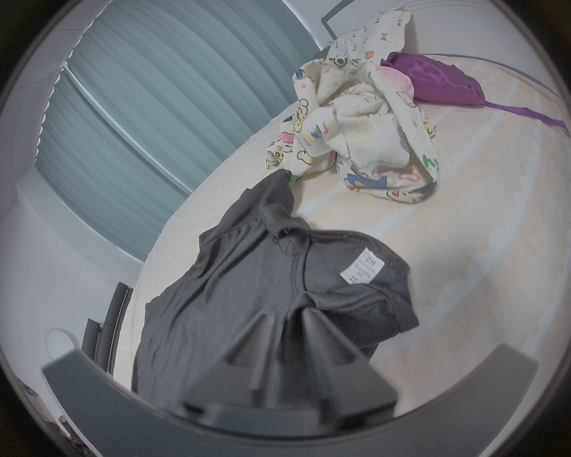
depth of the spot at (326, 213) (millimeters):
166
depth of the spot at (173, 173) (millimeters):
1261
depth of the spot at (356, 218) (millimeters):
141
